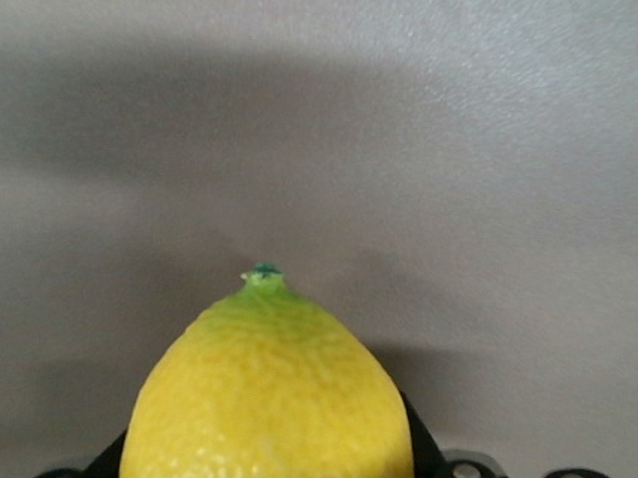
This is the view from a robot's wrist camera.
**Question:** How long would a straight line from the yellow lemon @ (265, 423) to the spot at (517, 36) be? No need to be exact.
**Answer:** Best guess: 110 mm.

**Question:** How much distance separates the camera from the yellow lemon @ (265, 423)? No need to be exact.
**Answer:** The yellow lemon @ (265, 423) sits about 106 mm away.

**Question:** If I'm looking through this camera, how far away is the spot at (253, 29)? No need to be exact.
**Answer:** 143 mm.

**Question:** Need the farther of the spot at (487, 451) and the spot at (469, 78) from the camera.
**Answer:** The spot at (487, 451).

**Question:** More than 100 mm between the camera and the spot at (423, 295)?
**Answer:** Yes.

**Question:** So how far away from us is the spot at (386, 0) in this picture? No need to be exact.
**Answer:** About 141 mm from the camera.

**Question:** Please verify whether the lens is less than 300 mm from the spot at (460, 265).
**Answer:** Yes.

